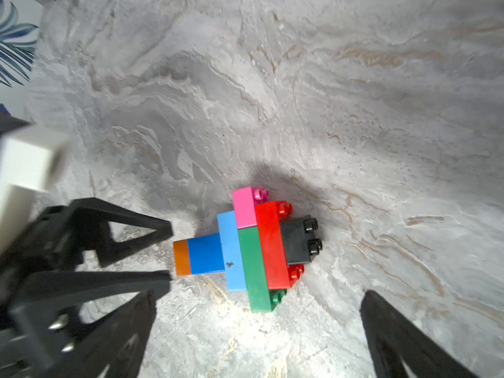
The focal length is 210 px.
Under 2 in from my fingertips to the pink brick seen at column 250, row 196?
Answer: No
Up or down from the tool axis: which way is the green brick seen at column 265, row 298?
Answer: Down
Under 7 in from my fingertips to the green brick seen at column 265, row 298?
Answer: Yes
